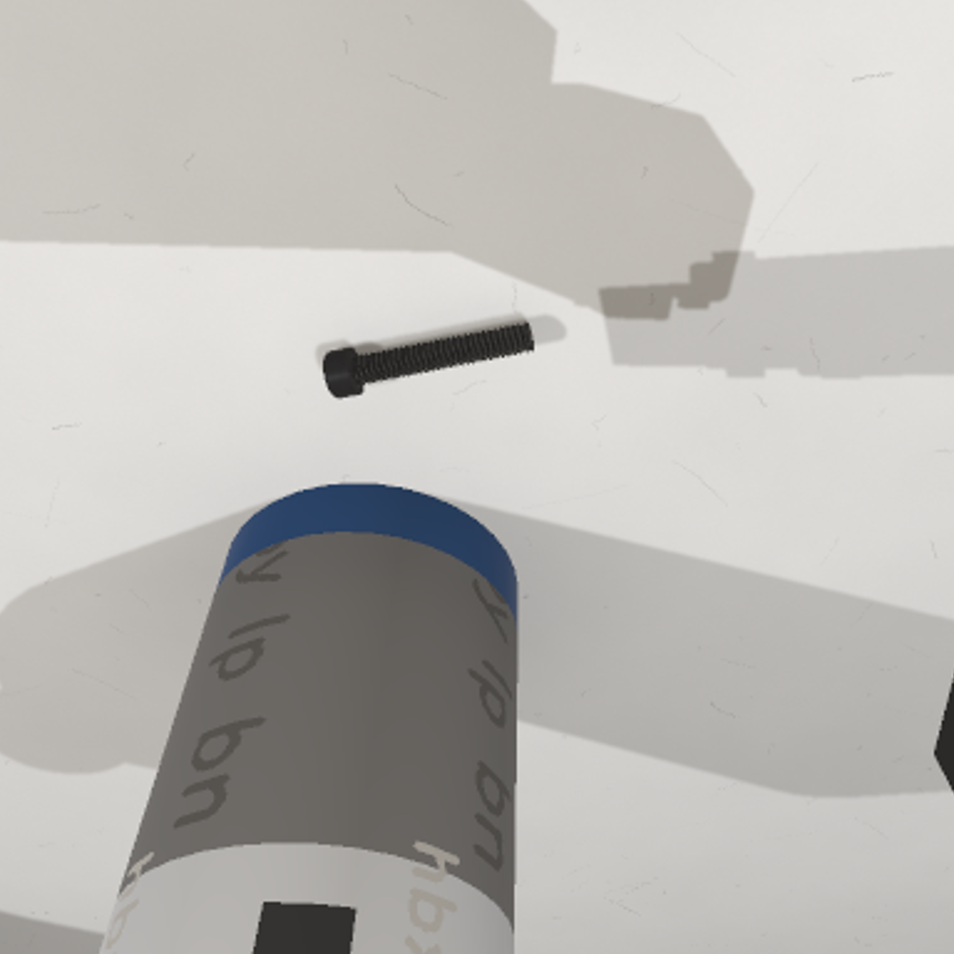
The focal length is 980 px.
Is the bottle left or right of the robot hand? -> left
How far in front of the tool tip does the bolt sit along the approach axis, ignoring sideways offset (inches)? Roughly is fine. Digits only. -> 4
